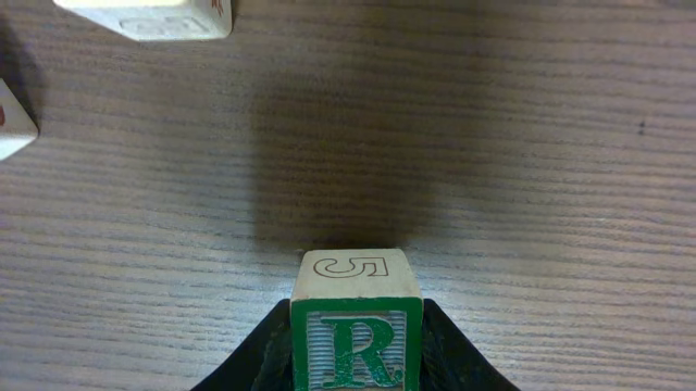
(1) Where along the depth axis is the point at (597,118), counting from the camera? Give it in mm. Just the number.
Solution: 112
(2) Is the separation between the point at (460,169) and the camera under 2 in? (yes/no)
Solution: no
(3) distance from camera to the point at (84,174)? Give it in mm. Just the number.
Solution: 110
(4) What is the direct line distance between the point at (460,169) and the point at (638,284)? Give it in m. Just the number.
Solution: 0.077
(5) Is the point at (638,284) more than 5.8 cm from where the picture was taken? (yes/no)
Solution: yes
